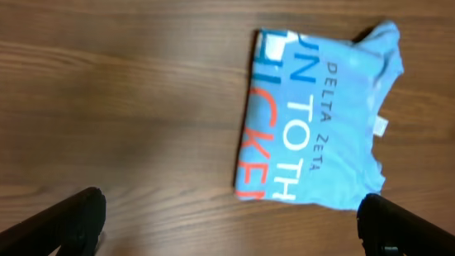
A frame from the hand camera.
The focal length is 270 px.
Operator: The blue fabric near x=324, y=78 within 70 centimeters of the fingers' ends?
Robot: yes
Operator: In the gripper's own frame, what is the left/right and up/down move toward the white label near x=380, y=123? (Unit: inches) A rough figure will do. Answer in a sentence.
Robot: The in-plane displacement from the gripper axis to the white label near x=380, y=123 amounts to 9 inches right and 5 inches down.
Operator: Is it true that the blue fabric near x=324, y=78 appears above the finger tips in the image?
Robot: Yes.
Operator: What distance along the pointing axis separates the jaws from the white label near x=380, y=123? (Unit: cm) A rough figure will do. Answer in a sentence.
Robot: The axial distance from the jaws to the white label near x=380, y=123 is 29 centimeters.
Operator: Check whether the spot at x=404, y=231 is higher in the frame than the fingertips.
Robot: No.
